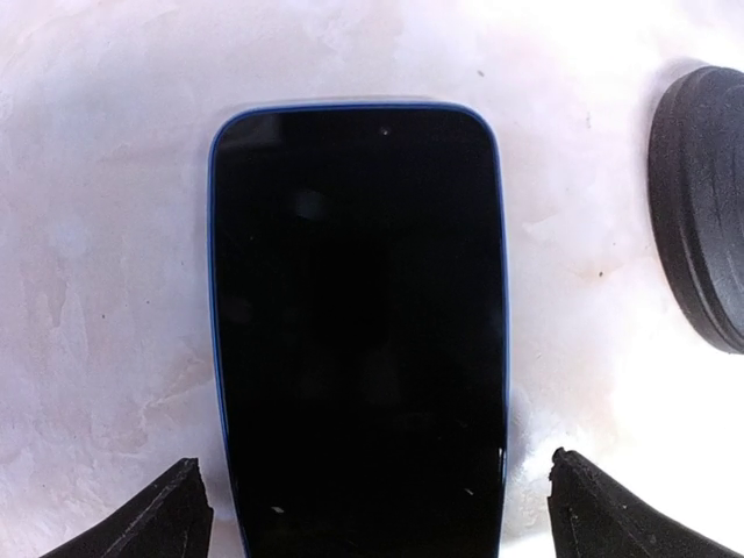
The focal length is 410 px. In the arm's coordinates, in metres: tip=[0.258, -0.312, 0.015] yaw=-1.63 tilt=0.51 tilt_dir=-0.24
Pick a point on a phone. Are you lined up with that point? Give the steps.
Phone: at (357, 231)
Going straight down, the gripper lands at: (377, 479)
Gap right in the picture ≈ -0.003 m
Gap up in the picture ≈ 0.061 m
Picture right, in the arm's axes = (cos(yaw), sin(yaw)) = (cos(-1.63), sin(-1.63)) = (-0.059, -0.998)
Picture up, in the arm's axes = (-sin(yaw), cos(yaw)) = (0.998, -0.059)
Move = gap right × picture right + gap up × picture up = -0.003 × (-0.059, -0.998) + 0.061 × (0.998, -0.059) = (0.061, -0.001) m
New position = tip + move = (0.258, -0.312) + (0.061, -0.001) = (0.319, -0.313) m
Distance to move = √(0.061² + (-0.001)²) = 0.061 m
Lined up (within 0.02 m)? 0.061 ≥ 0.02, so no
